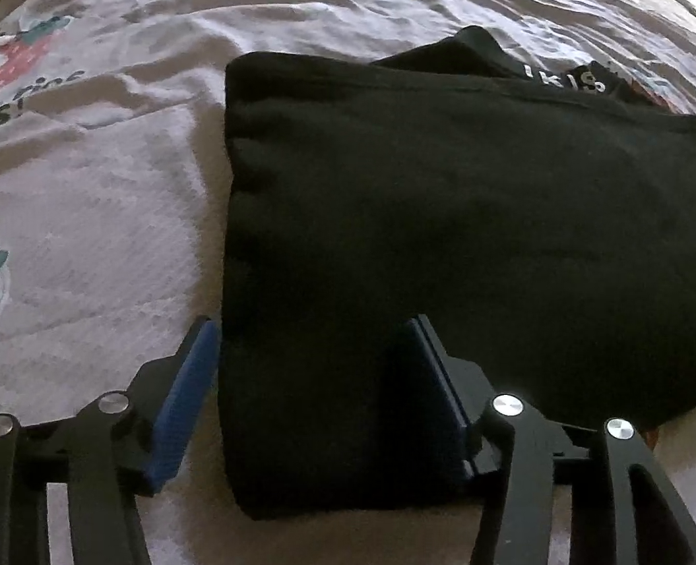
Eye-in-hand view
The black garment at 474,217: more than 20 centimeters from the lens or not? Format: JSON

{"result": false}

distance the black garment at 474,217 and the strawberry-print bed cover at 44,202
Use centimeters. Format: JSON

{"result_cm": 19.7}

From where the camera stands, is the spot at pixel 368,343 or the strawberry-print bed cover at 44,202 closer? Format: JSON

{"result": "spot at pixel 368,343"}

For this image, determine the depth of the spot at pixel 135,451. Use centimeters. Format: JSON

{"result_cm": 6.6}

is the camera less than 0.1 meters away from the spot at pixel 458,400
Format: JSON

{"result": true}

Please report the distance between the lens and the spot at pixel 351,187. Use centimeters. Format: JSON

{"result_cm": 15.2}

